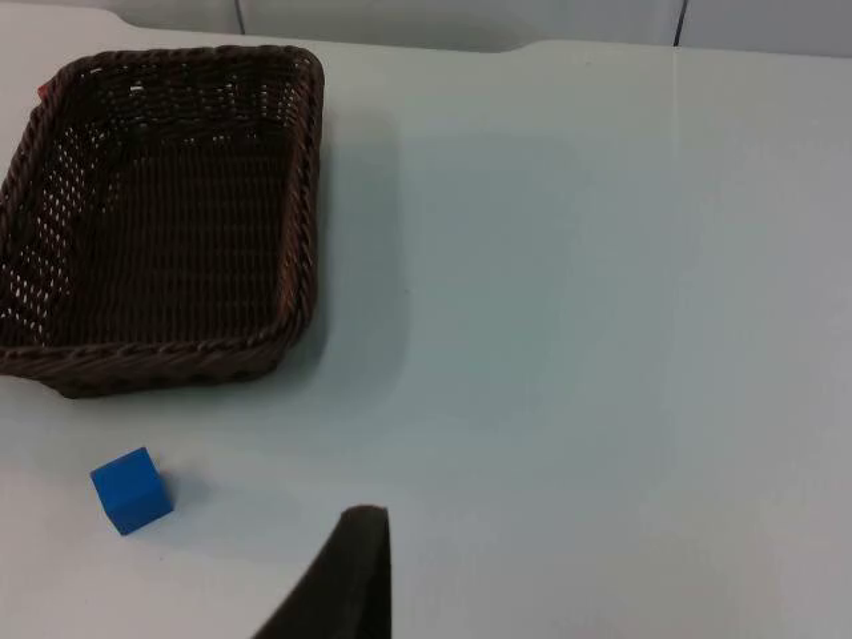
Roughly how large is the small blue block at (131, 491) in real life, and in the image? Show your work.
Actual size ≈ 3.8 cm
Opposite edges: (115, 459), (147, 524)
Size in pixels = √((147 - 115)² + (524 - 459)²) = 72 px
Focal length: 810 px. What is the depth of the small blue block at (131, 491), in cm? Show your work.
Distance = focal length · actual size / size in pixels = 810 · 3.8 / 72 = 42.8 cm
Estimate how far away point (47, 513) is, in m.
0.433
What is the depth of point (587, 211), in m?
0.580
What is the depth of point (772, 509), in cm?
42.4
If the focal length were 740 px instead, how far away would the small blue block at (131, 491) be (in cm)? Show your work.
Distance = focal length · actual size / size in pixels = 740 · 3.8 / 72 = 39.1 cm
